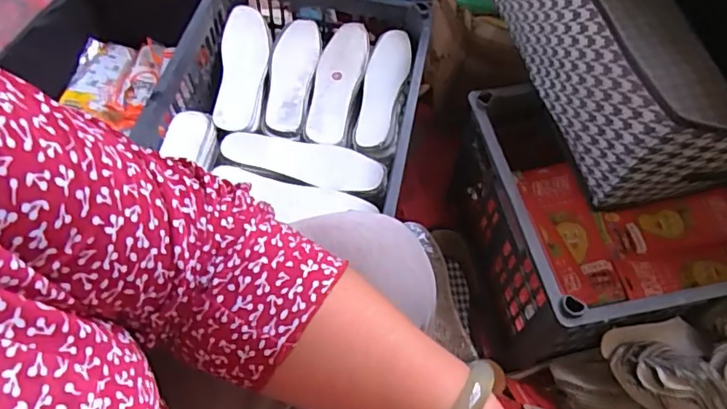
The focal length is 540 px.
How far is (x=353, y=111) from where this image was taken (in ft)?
2.594

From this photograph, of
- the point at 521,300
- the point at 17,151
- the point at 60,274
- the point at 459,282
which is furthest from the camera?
the point at 459,282

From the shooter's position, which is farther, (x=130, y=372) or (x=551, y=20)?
(x=551, y=20)

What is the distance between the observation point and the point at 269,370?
30.7cm

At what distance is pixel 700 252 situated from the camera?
32.59 inches

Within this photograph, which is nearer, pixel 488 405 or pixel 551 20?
pixel 488 405

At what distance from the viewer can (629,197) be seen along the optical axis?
2.095 feet

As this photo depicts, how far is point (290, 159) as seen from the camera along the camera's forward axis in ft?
2.433

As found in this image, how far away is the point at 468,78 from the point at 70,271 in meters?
0.791

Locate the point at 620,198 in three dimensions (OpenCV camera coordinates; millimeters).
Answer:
(306, -7, 638)

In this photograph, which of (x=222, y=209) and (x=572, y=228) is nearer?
(x=222, y=209)

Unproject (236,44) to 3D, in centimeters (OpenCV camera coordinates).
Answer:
(-20.4, -25.6, 85.8)

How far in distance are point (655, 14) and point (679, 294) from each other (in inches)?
17.40

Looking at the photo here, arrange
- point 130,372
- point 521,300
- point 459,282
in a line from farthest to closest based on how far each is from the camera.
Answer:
point 459,282 > point 521,300 > point 130,372

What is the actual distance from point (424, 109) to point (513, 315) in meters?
0.465

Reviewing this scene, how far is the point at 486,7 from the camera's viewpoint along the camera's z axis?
2.984ft

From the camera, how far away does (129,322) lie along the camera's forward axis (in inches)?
11.44

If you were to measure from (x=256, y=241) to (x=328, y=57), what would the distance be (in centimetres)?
58.8

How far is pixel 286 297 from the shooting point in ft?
1.010

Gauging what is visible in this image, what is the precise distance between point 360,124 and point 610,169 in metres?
0.333

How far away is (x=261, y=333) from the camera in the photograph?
304 millimetres

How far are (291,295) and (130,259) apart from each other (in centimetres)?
9.1

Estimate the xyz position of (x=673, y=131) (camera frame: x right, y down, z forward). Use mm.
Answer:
(299, -71, 517)
